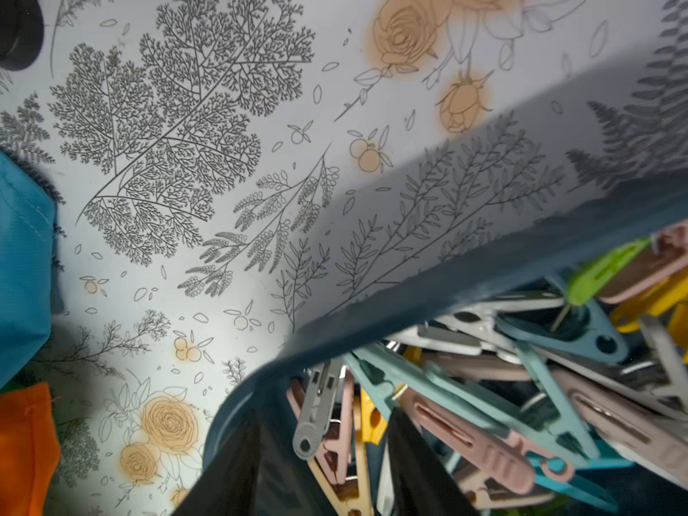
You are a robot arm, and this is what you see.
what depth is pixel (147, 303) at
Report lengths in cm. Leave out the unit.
15.9
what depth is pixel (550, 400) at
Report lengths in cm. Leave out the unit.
13.3
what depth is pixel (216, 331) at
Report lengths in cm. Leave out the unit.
16.0
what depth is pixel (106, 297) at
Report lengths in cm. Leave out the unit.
16.0
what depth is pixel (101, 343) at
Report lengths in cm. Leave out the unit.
16.6
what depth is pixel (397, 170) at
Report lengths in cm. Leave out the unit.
13.9
